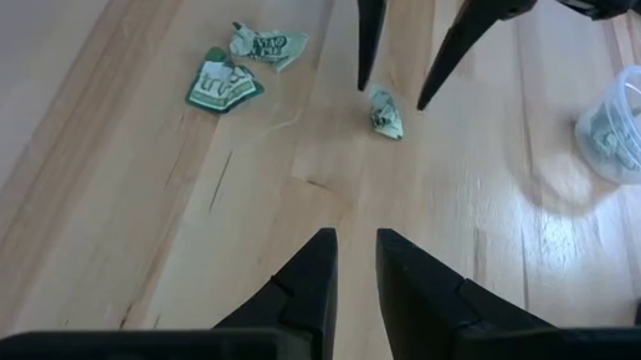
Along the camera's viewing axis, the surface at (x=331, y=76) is 0.27 meters out.
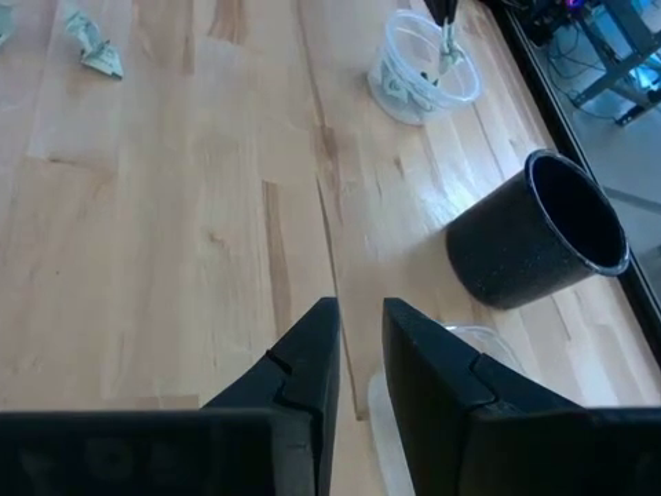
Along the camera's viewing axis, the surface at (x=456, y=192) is 0.40 meters out.
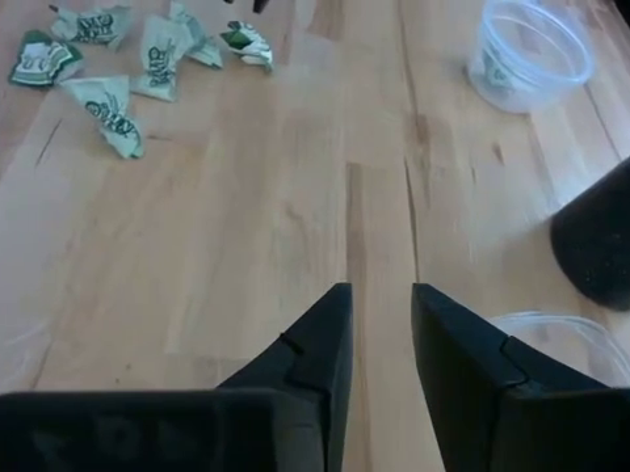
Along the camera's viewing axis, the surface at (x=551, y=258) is 0.29 meters out.
